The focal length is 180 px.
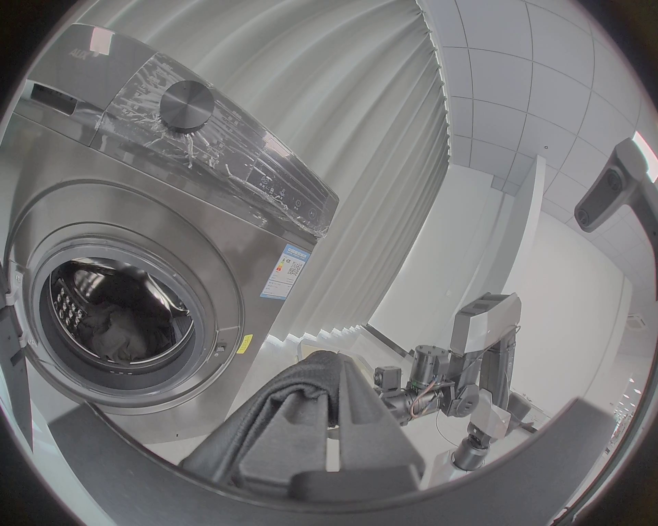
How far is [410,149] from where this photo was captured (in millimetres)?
1203

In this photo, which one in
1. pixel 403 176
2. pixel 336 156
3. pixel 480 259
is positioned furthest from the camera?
pixel 480 259

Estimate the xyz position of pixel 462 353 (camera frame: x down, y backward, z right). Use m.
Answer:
(0.146, -0.224, 0.213)

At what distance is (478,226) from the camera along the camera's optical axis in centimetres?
192.6

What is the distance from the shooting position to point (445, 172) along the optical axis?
87.53 inches

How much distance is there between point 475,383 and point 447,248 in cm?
237.7

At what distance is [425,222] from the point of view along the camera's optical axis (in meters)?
2.328

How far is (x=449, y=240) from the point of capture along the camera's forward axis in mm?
2128

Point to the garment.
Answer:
(257, 405)

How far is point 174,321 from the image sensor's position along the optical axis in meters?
0.429

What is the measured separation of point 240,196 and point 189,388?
0.410m

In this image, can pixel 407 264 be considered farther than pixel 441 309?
Yes

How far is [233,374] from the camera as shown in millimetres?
341

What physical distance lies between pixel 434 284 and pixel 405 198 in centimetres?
129.8

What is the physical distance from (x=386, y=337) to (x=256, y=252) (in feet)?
8.229

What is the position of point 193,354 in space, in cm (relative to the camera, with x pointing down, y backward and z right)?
(17.2, -25.9, -25.2)

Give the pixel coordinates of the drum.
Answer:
(117, 323)

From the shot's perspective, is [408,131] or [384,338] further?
[384,338]

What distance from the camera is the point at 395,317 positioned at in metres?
2.337
